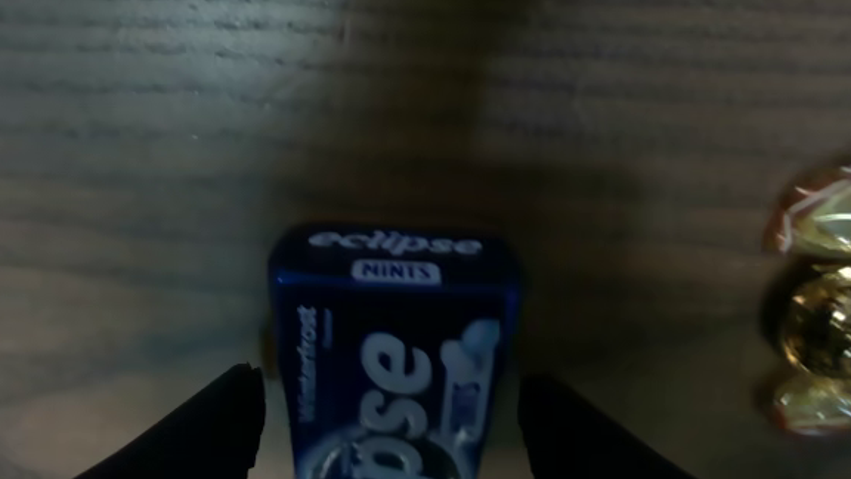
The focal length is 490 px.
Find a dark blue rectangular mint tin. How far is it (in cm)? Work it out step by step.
Location: (393, 337)
Edges: (278, 352), (504, 352)
Span in the image = 504 - 278 = 226 px
True span ≈ 3.6 cm
Distance from the camera = focal length · true span / span in the image = 490 · 3.6 / 226 = 7.8 cm
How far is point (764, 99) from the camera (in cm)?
8.4
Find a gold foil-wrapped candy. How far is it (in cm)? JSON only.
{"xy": [814, 297], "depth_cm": 9.0}
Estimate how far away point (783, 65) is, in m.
0.082
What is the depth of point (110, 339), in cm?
10.3
